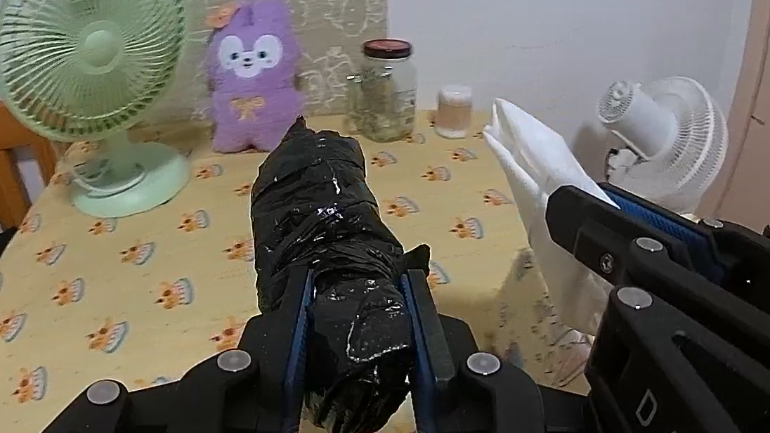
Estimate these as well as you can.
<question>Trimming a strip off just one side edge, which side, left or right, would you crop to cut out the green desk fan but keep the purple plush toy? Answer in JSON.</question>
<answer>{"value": "left"}</answer>
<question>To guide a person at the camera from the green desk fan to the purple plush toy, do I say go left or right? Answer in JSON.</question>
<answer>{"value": "right"}</answer>
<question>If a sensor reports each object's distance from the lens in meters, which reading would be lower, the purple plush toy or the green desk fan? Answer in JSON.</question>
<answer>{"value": "the green desk fan"}</answer>
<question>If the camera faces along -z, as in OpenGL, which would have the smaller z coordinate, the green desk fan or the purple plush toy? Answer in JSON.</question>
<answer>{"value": "the purple plush toy"}</answer>
